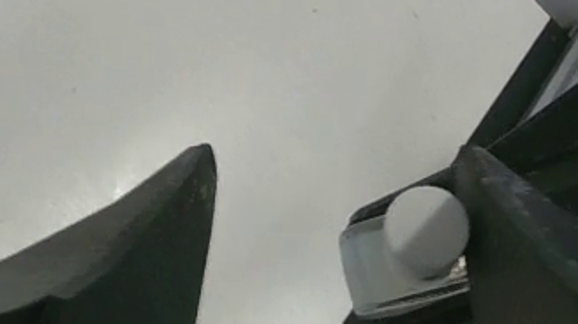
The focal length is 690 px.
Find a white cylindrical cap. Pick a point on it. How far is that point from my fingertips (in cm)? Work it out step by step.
Where the fingertips would meet: at (334, 159), depth ~ 14.9 cm
White cylindrical cap: at (427, 217), depth ~ 13.8 cm
Ahead = object depth - fingertip depth = 13.8 - 14.9 = -1.1 cm
Right of the fingertips ~ 1.9 cm
Down from the fingertips ~ 1.0 cm
Total distance = sqrt(ahead**2 + right**2 + down**2) = sqrt((-1.1)**2 + 1.9**2 + 1.0**2) = 2.4 cm
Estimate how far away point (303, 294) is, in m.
0.511
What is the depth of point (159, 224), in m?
0.104
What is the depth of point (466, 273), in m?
0.137
